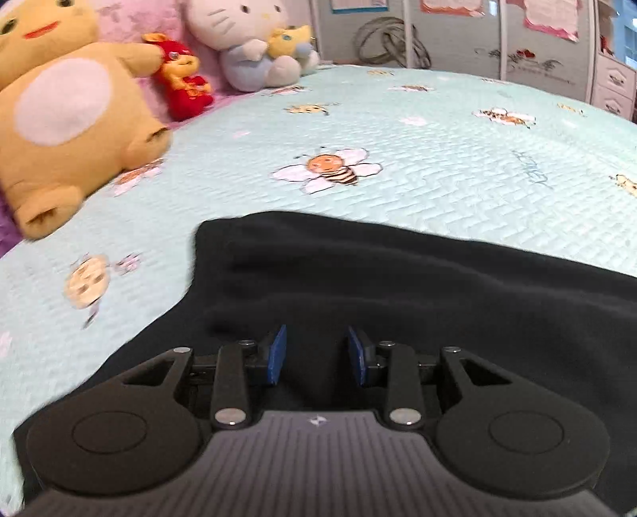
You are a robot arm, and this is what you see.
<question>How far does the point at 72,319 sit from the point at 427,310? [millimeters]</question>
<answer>246 millimeters</answer>
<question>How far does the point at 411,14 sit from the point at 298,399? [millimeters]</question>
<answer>2152 millimeters</answer>
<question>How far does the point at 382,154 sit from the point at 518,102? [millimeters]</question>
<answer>418 millimeters</answer>
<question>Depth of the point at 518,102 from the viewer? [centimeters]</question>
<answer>43.1 centimeters</answer>
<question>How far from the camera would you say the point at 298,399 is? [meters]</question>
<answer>0.111 meters</answer>
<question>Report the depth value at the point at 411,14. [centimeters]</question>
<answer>134.9 centimeters</answer>
